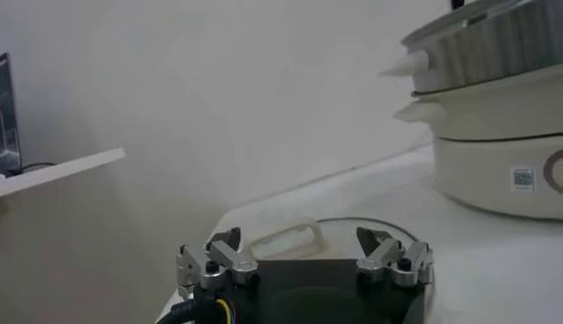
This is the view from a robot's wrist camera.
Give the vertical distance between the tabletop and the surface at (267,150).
10.3 cm
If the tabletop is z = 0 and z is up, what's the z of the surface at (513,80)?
14.6 cm
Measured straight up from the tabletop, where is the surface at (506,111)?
11.9 cm
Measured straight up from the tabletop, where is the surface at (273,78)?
25.5 cm
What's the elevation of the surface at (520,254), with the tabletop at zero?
0.0 cm
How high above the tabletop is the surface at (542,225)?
0.0 cm
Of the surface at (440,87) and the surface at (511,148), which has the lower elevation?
the surface at (511,148)
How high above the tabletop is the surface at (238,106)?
22.1 cm
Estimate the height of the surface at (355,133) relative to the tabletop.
7.8 cm
